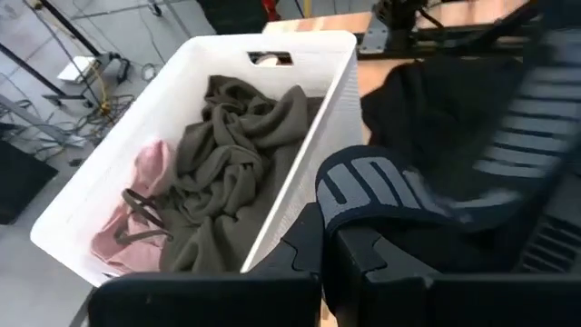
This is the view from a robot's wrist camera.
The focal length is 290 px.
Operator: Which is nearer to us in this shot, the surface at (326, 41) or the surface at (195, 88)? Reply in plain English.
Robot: The surface at (326, 41), by the look of it.
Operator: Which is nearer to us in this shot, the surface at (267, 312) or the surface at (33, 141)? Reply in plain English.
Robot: The surface at (267, 312), by the look of it.
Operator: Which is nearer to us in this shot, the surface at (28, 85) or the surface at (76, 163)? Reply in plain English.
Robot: The surface at (76, 163), by the look of it.
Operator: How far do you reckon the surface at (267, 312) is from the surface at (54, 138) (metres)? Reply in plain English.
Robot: They're about 3.22 m apart.
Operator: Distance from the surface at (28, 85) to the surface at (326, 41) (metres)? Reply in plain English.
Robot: I'd say 3.55 m.
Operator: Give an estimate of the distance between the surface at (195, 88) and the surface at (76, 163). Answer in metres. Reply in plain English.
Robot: Straight line: 2.29 m.
